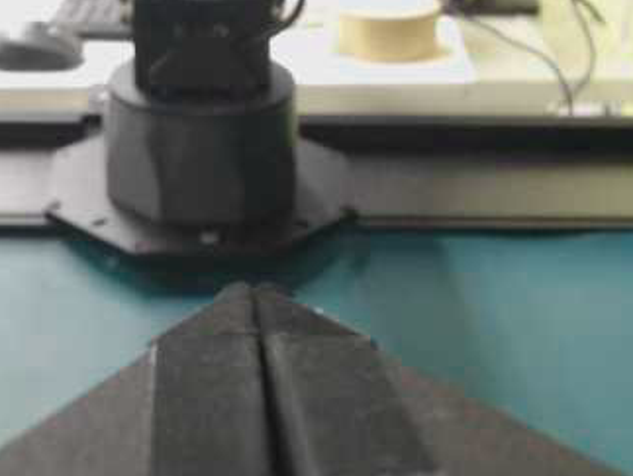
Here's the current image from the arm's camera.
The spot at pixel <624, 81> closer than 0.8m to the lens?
no

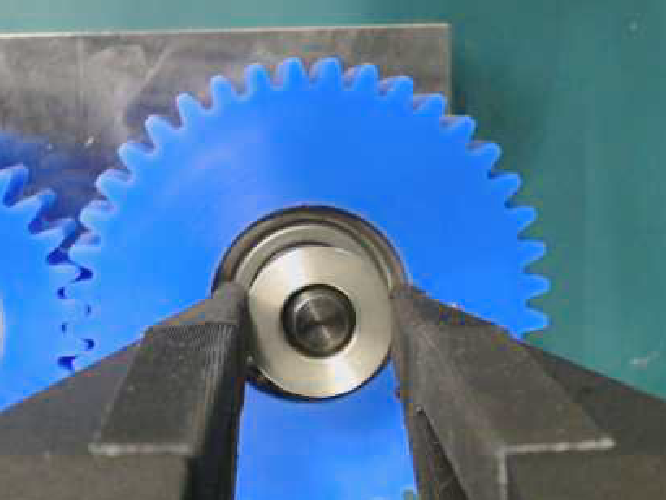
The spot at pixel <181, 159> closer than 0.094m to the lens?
no

